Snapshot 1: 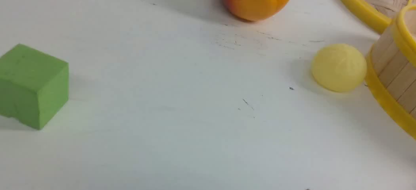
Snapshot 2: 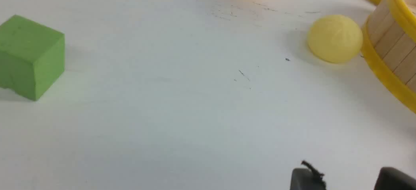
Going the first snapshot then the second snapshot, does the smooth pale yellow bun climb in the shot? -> yes
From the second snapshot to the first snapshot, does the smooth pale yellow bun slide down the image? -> yes
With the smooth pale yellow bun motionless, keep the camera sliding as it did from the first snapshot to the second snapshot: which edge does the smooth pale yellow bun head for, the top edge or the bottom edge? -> the top edge
